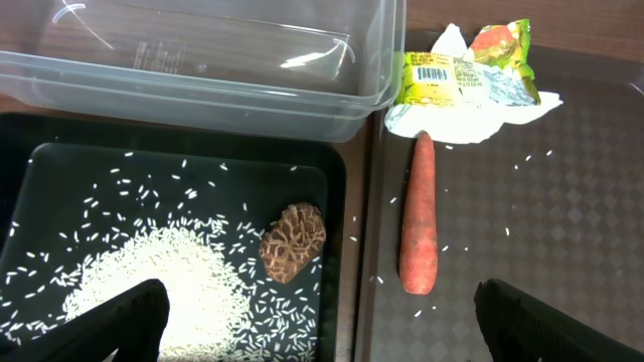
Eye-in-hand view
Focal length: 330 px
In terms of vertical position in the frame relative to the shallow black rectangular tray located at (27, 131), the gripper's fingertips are further down.
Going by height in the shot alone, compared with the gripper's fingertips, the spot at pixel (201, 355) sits lower.
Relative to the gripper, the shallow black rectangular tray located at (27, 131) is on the left.
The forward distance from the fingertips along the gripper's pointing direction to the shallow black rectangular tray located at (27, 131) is 0.173 meters.
